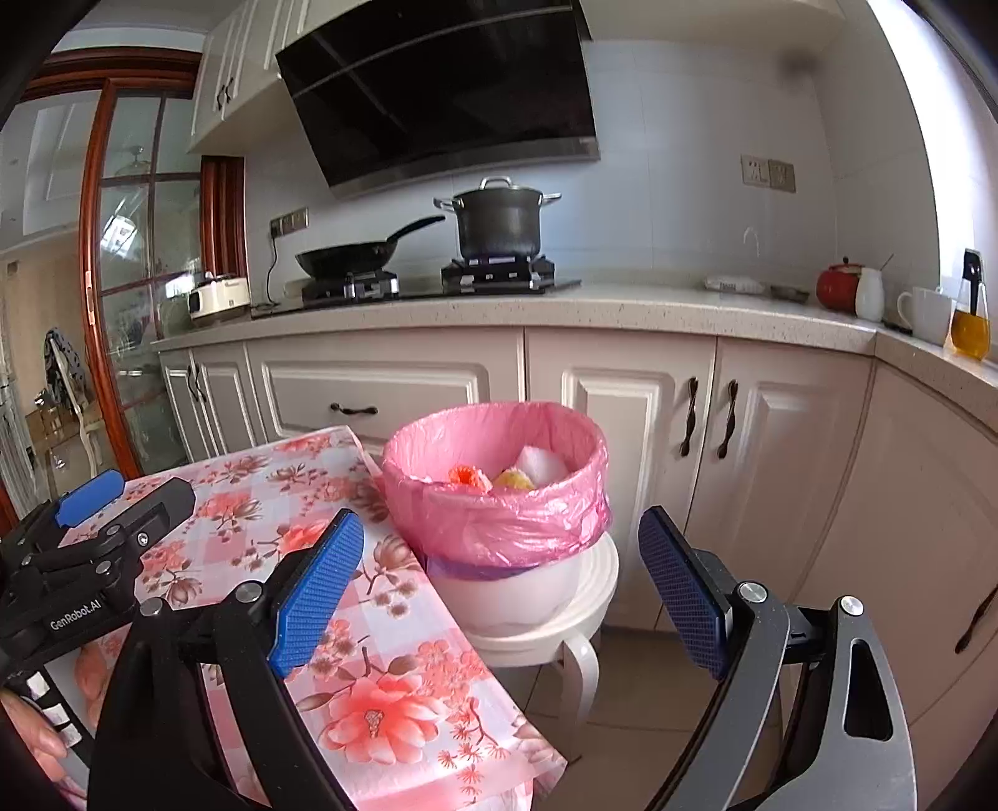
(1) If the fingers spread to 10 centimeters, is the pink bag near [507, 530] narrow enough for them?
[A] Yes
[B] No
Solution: B
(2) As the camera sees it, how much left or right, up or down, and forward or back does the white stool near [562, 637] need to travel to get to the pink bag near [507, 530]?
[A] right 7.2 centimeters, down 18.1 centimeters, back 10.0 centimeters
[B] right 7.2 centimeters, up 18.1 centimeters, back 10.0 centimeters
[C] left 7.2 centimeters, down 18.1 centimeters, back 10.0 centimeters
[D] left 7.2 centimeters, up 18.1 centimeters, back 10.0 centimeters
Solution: D
